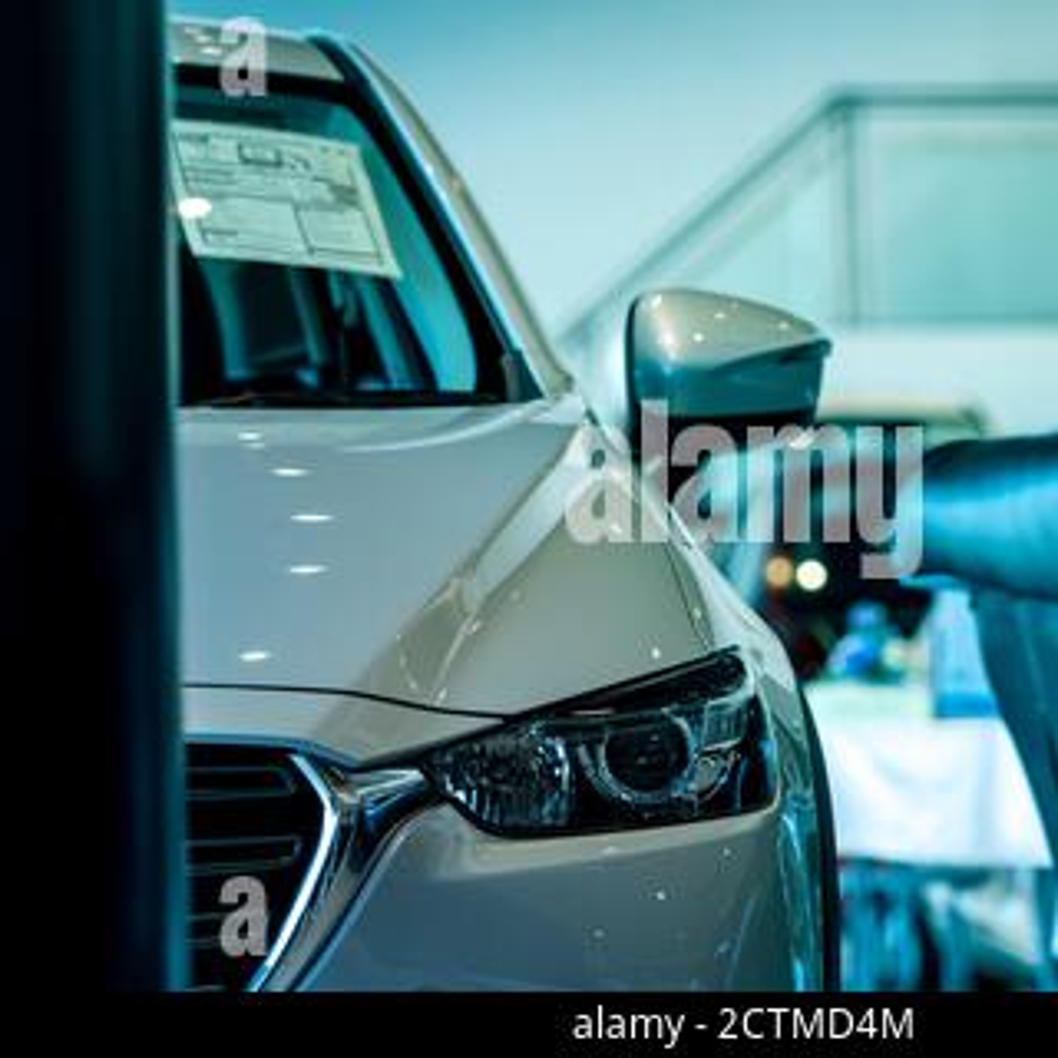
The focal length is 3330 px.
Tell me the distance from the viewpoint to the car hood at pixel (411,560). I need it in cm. approx. 452.3 centimeters
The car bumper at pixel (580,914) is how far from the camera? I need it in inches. approx. 168.3 inches
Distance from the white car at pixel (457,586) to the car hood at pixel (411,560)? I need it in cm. approx. 8.2 centimeters
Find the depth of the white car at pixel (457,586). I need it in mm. approx. 4489 millimeters
